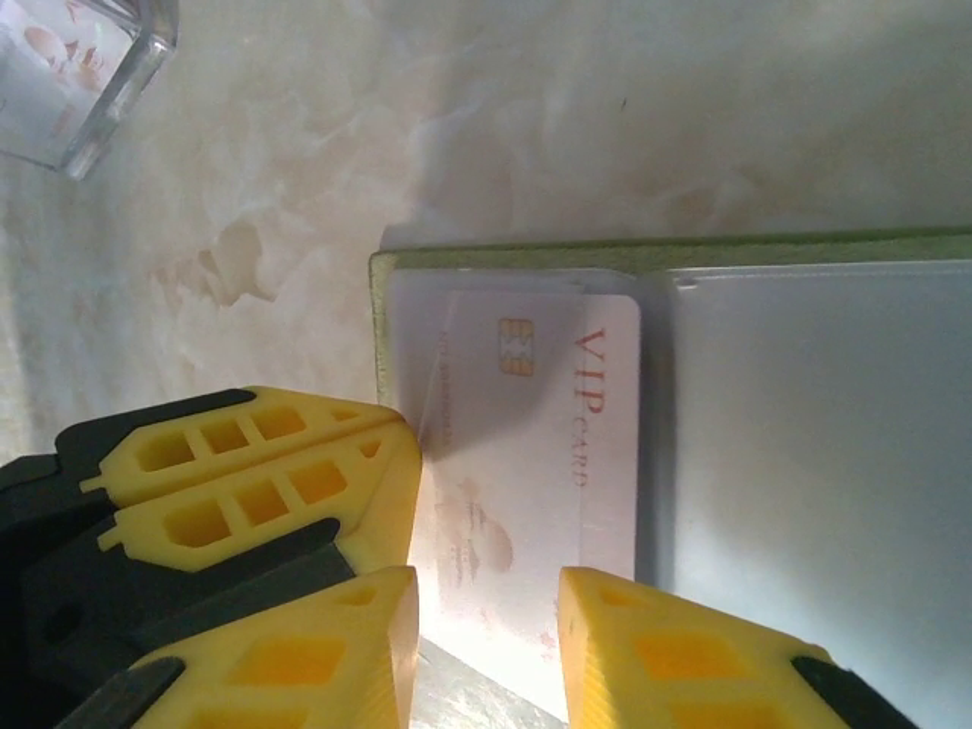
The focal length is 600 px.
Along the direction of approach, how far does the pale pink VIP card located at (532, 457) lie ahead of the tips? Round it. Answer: Close to 0.04 m.
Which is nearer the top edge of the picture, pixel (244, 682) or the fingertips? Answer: The fingertips are closer to the top edge than pixel (244, 682).
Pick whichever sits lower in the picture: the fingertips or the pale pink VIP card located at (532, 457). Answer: In the picture, the fingertips appear lower than the pale pink VIP card located at (532, 457).
